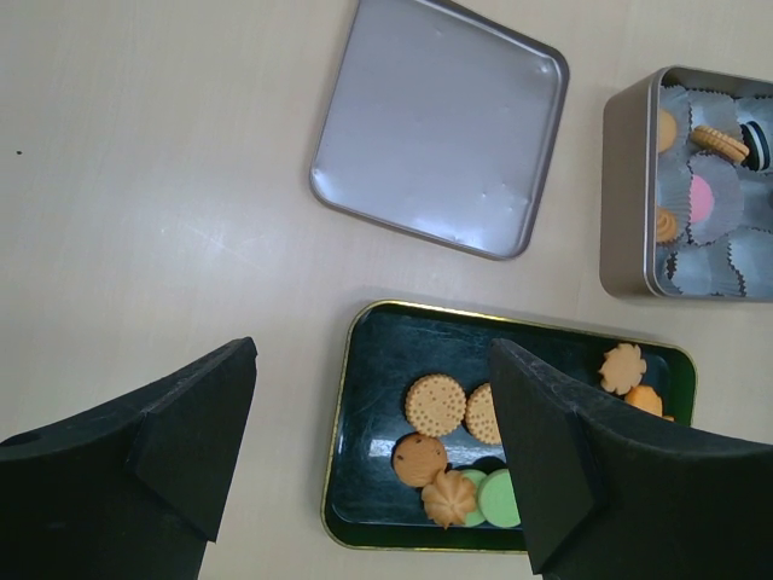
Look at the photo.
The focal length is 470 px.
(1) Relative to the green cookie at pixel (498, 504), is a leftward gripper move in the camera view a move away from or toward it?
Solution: away from
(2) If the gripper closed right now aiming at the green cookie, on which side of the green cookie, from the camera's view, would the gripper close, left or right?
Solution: left
